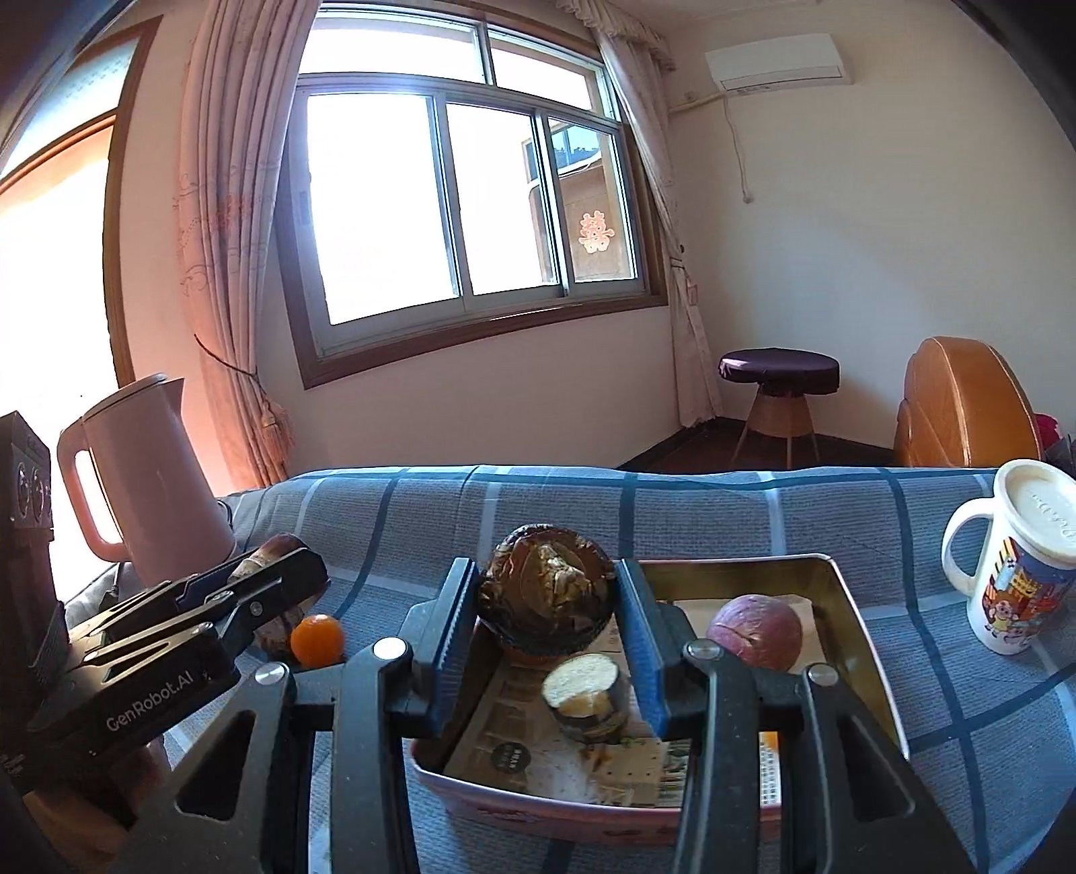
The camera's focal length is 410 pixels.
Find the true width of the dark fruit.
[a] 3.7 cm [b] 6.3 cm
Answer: [a]
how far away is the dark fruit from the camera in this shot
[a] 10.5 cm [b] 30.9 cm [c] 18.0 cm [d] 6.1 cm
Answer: [a]
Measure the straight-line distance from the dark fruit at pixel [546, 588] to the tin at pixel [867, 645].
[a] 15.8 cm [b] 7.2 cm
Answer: [a]
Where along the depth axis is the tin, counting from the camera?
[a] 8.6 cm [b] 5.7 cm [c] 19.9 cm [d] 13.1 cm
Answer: [d]
